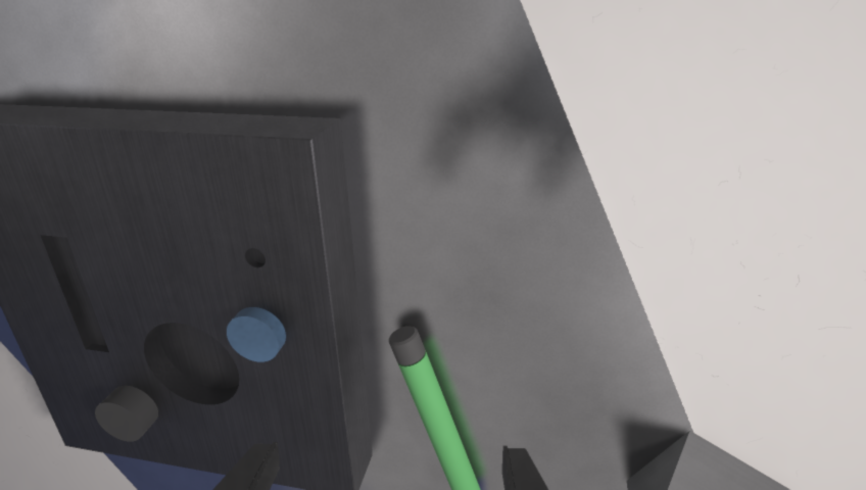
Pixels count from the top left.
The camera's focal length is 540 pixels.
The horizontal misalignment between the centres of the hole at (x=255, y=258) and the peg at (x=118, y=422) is 12.6 cm.
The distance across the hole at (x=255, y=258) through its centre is 0.9 cm.
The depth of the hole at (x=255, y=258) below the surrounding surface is 0.4 cm.
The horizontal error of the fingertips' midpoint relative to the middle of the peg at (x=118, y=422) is 18.0 cm.
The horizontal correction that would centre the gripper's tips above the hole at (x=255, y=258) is 7.7 cm.
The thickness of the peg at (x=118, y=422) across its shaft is 2.6 cm.
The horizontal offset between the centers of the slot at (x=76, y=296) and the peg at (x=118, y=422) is 6.5 cm.
